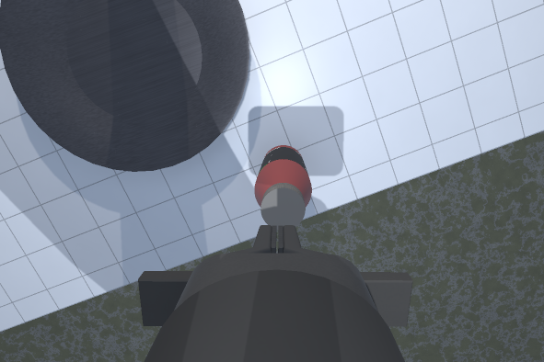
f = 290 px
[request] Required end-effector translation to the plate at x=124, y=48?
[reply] left 6.3 in, up 4.7 in and forward 7.1 in
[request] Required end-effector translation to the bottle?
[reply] right 0.1 in, up 0.4 in and forward 1.5 in
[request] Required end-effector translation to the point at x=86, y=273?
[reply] left 9.3 in, down 5.5 in and forward 6.9 in
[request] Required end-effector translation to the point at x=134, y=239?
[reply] left 6.8 in, down 3.8 in and forward 6.9 in
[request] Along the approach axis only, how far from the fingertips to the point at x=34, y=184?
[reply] 7.1 in
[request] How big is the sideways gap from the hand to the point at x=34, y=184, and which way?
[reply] left 11.0 in
